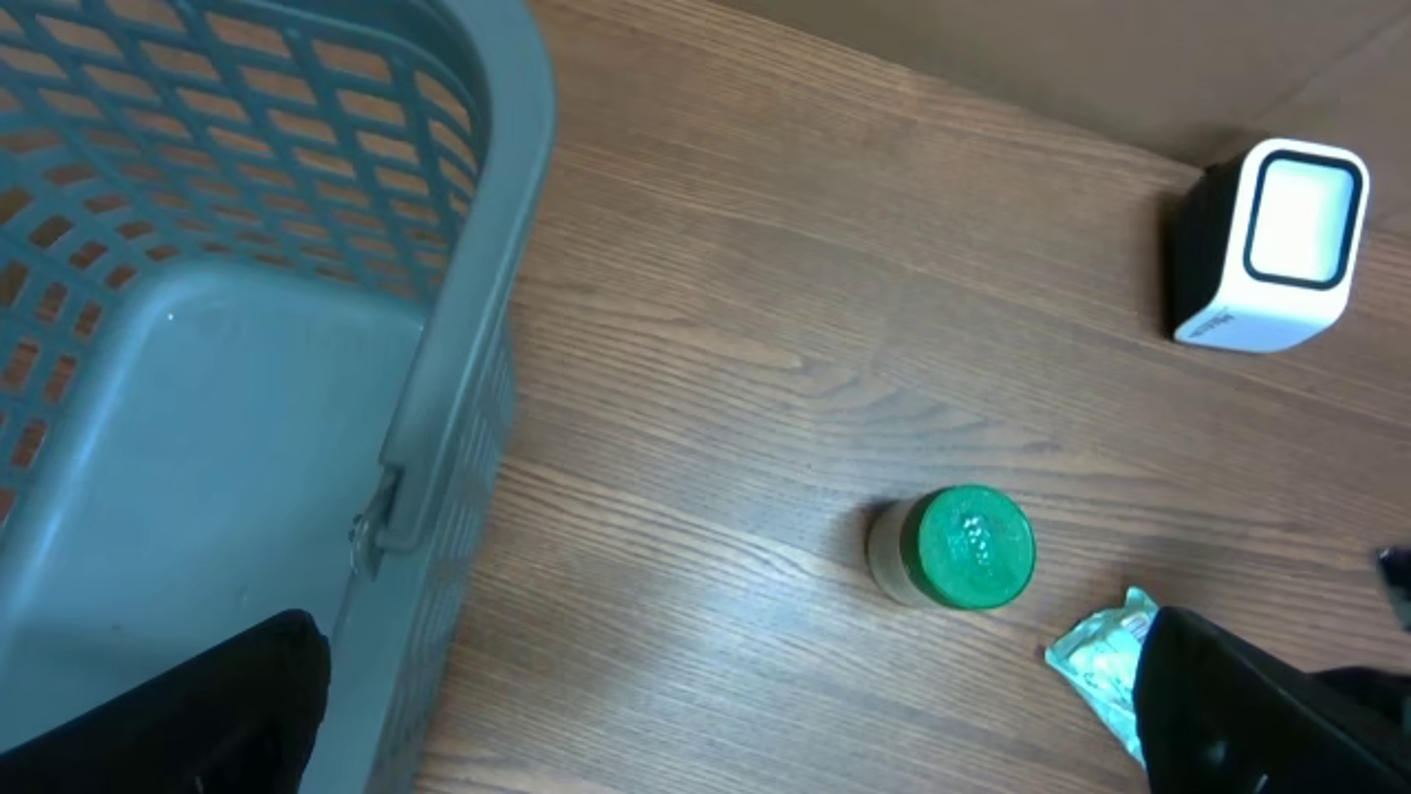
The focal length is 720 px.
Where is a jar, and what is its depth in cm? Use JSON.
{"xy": [953, 550], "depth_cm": 37.2}
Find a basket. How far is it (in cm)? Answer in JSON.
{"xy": [276, 157], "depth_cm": 30.4}
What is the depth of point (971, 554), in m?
0.373
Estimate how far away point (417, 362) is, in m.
0.172
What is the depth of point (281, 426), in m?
0.408
